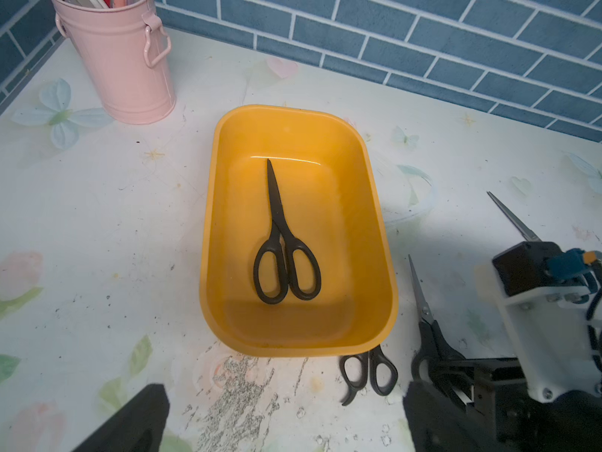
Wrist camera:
Prompt: For this image, is the camera closer to the spot at pixel (100, 243) or not, when compared with the spot at pixel (15, 381)? Answer yes or no.
Response: no

Prompt: For this image, is the camera closer to the spot at pixel (43, 338) or not, when compared with the spot at pixel (410, 140)? Answer yes or no.
Response: yes

Prompt: For this image, is the camera closer to the spot at pixel (309, 193) or not, when compared with the spot at pixel (254, 427)? Answer yes or no.
Response: no

Prompt: how far away is the spot at pixel (410, 140) from the spot at pixel (254, 427)
Use a full sentence.
Response: The spot at pixel (254, 427) and the spot at pixel (410, 140) sit about 41.2 cm from each other.

Prompt: Based on this photo, what's the distance between the spot at pixel (43, 338) and the spot at pixel (304, 80)? Use a full sentence.
Response: A straight line from the spot at pixel (43, 338) to the spot at pixel (304, 80) would be 44.8 cm long.

Prompt: What's the camera's distance to the spot at pixel (304, 80)? Use a full sentence.
Response: Along the camera's viewing axis, the spot at pixel (304, 80) is 42.8 cm out.

